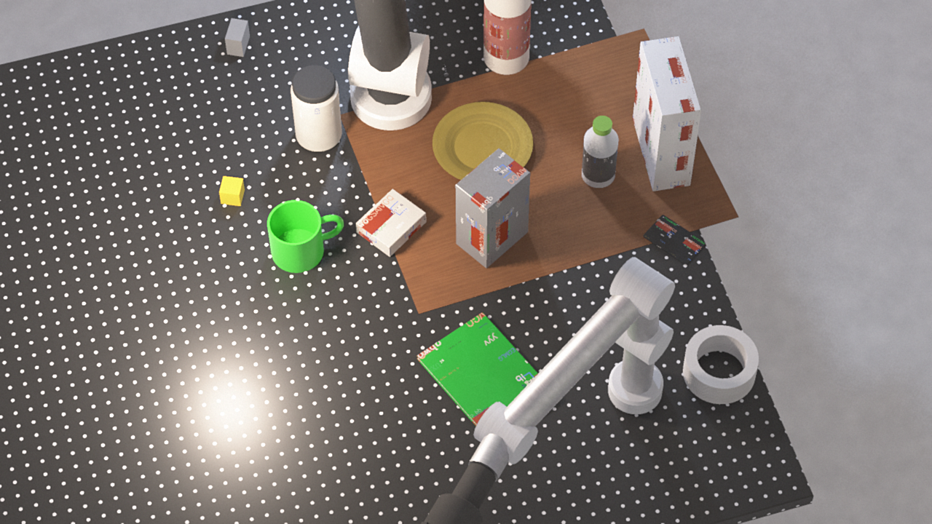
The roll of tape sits 3.43 m from the camera.
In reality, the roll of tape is 0.11 m wide.
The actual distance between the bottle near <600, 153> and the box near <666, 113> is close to 0.15 m.
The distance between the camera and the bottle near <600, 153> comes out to 3.53 m.
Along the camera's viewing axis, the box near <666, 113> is 3.44 m out.
